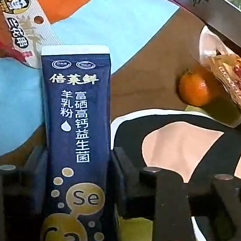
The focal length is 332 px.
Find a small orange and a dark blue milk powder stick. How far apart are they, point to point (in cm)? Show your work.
Small orange: pixel (196, 88), depth ~ 25.8 cm
Dark blue milk powder stick: pixel (78, 121), depth ~ 14.5 cm
Offset across the image ~ 9.5 cm
Depth offset = 25.8 - 14.5 = 11.3 cm
Total distance = sqrt(offset across the image**2 + depth offset**2) = sqrt(9.5**2 + 11.3**2) = 14.8 cm
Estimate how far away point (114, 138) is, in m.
0.192
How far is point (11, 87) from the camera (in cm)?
19.6
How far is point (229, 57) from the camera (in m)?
0.263
